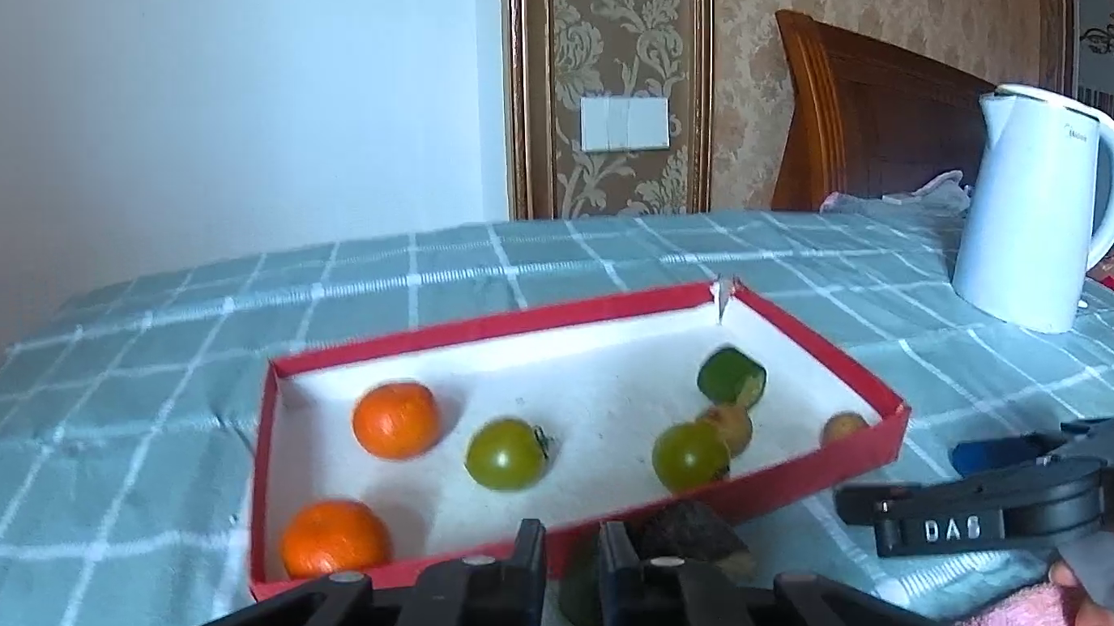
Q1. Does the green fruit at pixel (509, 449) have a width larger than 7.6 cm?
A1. Nope.

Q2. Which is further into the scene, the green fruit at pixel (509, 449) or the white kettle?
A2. The white kettle, by depth.

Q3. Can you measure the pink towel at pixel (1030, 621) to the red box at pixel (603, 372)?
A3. approx 28.0 cm

